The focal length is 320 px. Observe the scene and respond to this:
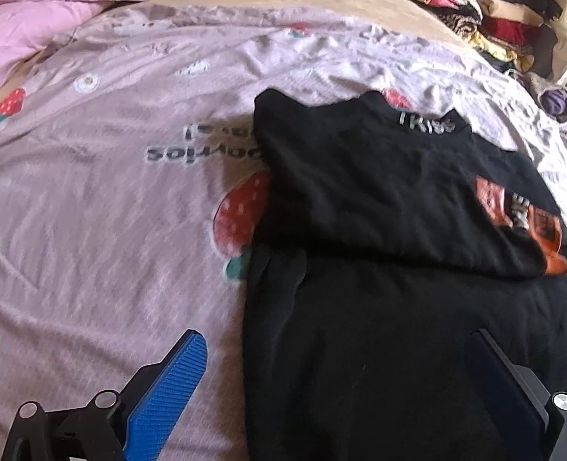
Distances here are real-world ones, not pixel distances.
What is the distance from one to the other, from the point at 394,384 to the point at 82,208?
10.20 inches

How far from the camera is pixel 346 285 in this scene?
20.2 cm

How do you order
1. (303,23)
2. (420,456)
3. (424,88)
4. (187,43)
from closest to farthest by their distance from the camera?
(420,456)
(187,43)
(424,88)
(303,23)

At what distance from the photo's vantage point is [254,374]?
0.156 metres

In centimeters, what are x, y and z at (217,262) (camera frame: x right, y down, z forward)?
(-4.5, 2.1, 21.3)

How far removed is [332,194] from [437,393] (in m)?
0.158

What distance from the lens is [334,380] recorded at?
16.1cm

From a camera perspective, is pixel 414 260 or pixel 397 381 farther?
pixel 414 260

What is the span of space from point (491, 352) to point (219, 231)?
19.0 cm

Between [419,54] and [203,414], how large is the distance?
2.373 feet

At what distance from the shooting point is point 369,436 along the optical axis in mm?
147

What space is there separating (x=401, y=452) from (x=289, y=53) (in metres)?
0.496

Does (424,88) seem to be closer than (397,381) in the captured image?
No

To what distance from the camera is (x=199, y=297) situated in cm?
19.3

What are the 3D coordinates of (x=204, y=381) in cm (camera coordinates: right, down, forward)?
(-4.6, 8.2, 16.0)

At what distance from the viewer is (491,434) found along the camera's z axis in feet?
0.494

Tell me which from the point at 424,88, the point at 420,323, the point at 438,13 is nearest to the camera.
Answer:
the point at 420,323

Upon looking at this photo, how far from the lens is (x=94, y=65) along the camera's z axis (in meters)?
0.349

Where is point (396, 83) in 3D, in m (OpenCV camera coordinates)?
(0.170, -0.236, 0.442)

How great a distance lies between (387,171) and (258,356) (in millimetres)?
186

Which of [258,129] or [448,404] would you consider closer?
[448,404]

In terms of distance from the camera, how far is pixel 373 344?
175 mm

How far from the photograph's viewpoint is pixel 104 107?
0.950 feet
